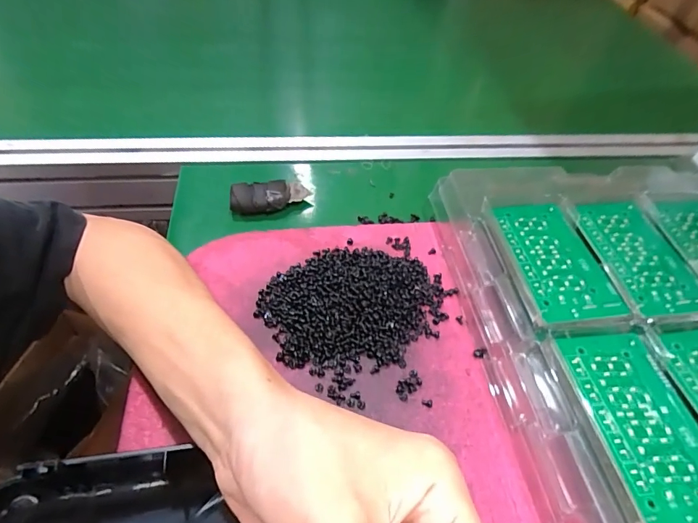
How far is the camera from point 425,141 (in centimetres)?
47.9

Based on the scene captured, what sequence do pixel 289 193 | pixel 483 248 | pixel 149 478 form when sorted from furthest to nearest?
pixel 289 193 > pixel 483 248 > pixel 149 478

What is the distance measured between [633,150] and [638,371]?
0.335 metres

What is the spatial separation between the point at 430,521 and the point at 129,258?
0.709 feet

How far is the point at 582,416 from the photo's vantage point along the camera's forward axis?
0.803ft

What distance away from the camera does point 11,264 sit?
0.793 feet

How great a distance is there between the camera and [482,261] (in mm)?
318

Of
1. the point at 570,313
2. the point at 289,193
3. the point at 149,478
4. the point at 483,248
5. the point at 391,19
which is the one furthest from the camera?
the point at 391,19

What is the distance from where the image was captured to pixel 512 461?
0.862ft

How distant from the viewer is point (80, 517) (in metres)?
0.205

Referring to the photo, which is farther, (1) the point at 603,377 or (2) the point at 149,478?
(1) the point at 603,377

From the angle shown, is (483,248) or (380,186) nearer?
(483,248)

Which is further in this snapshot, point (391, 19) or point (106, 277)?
point (391, 19)

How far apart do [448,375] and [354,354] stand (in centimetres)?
6.5

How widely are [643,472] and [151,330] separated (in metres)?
0.265

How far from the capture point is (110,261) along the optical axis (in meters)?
0.260

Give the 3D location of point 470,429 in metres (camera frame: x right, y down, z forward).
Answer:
(0.076, 0.105, 0.271)

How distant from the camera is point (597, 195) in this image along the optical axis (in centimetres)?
37.1

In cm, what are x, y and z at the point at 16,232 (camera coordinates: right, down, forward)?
(-20.8, -1.8, 25.3)

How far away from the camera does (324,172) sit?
0.426 m

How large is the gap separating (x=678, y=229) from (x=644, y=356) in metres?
0.140

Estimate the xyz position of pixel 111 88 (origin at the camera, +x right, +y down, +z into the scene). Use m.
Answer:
(-0.956, -0.697, 1.653)

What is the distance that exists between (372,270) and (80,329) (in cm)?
87.8
